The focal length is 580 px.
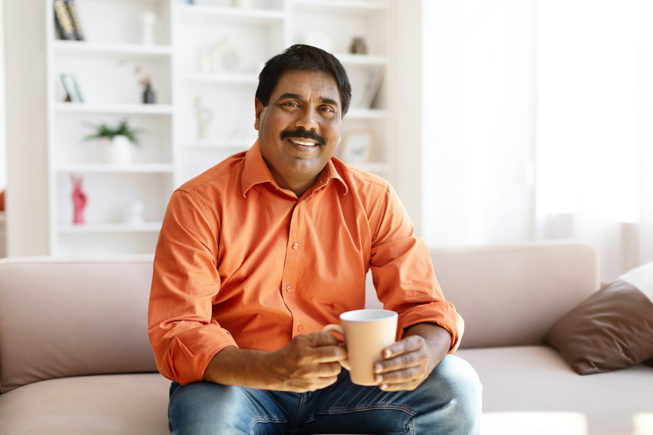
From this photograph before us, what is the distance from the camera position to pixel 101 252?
150 inches

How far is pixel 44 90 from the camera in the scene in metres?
3.50

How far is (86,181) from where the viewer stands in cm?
373

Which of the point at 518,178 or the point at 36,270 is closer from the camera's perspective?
the point at 36,270

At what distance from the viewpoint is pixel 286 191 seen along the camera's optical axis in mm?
1404

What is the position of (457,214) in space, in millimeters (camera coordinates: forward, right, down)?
(3711, 838, -21)

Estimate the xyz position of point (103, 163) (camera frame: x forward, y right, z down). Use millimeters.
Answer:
(3652, -1406, -343)

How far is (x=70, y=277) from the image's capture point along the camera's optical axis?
1.62 meters

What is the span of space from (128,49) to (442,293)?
2842 millimetres

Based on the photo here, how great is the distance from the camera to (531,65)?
340cm

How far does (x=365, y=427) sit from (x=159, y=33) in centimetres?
326

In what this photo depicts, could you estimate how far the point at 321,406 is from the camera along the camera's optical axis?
1.26 metres

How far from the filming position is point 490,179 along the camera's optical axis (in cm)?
361

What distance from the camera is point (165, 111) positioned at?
358cm

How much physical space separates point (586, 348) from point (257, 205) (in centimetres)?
102

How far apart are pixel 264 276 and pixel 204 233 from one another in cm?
17

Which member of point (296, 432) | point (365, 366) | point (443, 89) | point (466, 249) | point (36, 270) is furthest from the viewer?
point (443, 89)

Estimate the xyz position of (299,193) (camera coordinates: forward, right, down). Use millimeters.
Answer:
(1478, -68, -62)

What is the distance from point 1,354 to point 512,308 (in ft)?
4.91

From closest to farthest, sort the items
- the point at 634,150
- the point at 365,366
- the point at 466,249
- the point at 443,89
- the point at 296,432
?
1. the point at 365,366
2. the point at 296,432
3. the point at 466,249
4. the point at 634,150
5. the point at 443,89

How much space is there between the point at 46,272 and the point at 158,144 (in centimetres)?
238

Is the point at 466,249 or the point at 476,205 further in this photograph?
the point at 476,205

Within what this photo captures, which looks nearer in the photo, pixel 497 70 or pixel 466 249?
pixel 466 249
